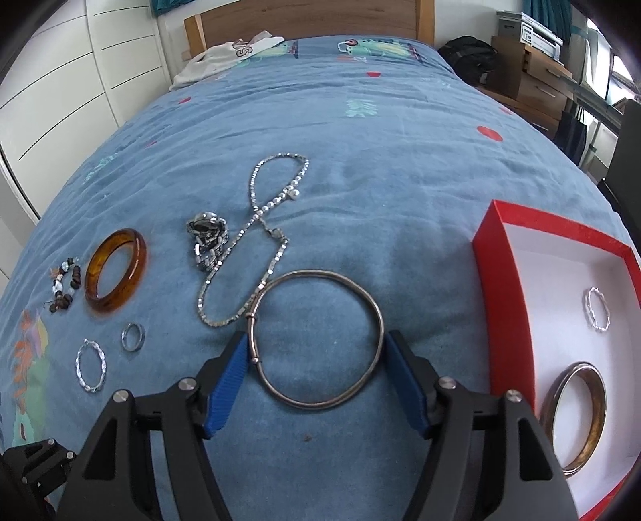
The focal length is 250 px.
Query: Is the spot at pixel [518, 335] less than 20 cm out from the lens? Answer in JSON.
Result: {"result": true}
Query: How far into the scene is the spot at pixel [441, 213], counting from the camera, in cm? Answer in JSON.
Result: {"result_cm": 15.4}
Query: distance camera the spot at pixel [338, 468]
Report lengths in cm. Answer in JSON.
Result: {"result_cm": 7.9}
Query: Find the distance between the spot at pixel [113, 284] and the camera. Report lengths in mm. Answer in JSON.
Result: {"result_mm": 149}
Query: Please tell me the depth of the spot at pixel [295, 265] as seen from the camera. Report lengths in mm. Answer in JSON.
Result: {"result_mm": 138}
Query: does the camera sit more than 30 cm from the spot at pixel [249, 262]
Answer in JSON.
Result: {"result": false}
